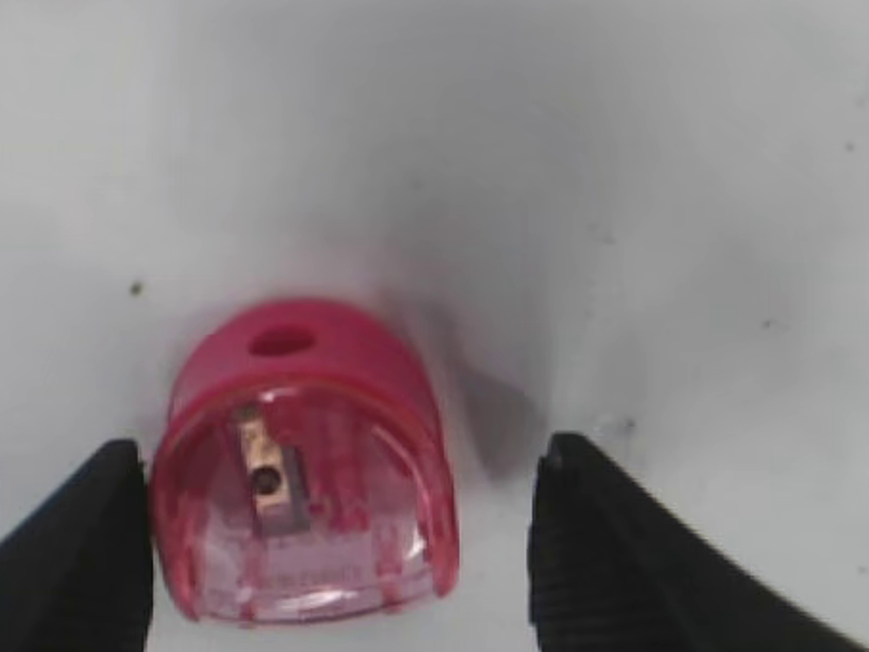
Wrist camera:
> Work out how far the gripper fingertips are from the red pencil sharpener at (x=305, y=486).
0.014m.
